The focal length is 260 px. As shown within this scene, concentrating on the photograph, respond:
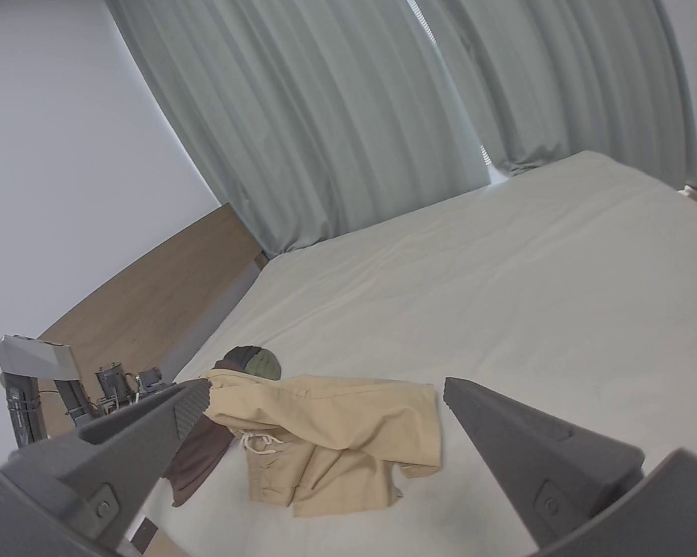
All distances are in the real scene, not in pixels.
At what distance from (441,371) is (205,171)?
1619 millimetres

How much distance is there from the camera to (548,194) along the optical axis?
81.1 cm

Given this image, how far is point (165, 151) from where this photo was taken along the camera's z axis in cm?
119.5

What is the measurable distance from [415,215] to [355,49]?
2.775ft

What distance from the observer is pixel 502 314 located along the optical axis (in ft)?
1.764

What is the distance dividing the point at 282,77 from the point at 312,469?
153.4 centimetres

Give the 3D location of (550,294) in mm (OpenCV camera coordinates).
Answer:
(460, 44, 504)

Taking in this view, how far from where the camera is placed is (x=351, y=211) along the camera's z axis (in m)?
1.398

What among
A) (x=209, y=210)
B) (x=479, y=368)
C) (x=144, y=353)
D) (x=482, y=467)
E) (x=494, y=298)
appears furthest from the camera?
(x=209, y=210)

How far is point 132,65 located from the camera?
37.58 inches

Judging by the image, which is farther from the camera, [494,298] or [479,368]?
[494,298]

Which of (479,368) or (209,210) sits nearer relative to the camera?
(479,368)

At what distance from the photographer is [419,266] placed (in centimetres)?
85.5

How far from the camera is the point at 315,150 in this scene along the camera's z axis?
49.79 inches

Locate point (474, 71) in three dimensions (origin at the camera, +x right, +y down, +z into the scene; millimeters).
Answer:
(571, -874, 846)

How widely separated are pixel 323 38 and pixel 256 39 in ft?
1.230

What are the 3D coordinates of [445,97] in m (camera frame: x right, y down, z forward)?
(0.454, -0.795, 0.952)

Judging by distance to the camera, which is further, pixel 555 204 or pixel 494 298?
pixel 555 204

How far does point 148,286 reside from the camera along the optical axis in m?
0.947

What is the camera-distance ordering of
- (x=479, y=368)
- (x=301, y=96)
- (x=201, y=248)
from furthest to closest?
1. (x=201, y=248)
2. (x=301, y=96)
3. (x=479, y=368)

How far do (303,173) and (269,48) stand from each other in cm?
69.5

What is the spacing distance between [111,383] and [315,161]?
1300 mm

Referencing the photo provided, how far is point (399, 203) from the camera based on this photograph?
1329 millimetres
